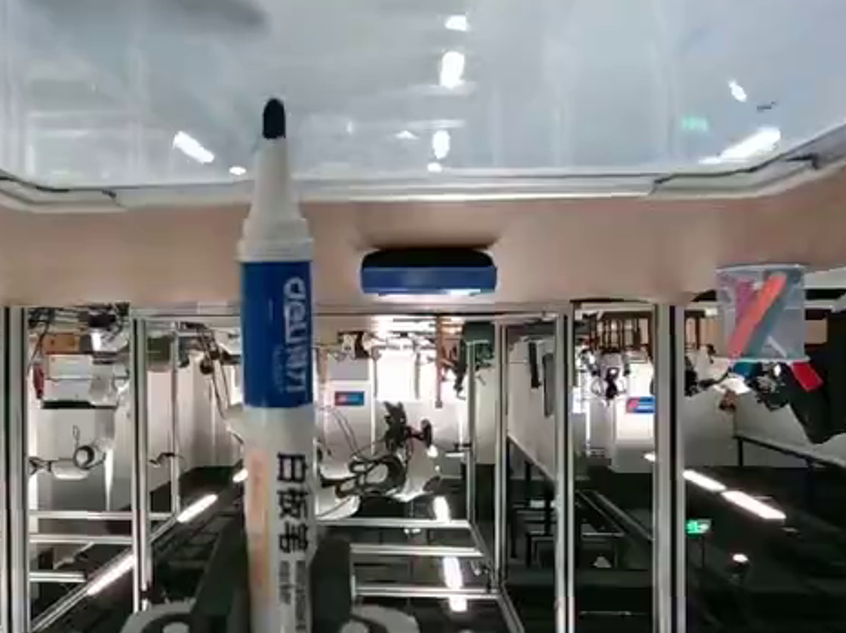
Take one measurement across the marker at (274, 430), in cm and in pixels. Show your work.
True size ≈ 1.3 cm
Edge pixels: (245, 431), (312, 430)
Size in pixels = sqrt((312 - 245)^2 + (431 - 430)^2) = 67 px
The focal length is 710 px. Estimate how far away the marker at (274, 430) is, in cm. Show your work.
Distance = focal length * true size / size in pixels = 710 * 1.3 / 67 = 13.8 cm
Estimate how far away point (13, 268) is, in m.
0.622
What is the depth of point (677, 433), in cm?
121.2
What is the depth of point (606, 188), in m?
0.271
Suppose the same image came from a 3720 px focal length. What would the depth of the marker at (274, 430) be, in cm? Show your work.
Distance = focal length * true size / size in pixels = 3720 * 1.3 / 67 = 72.2 cm
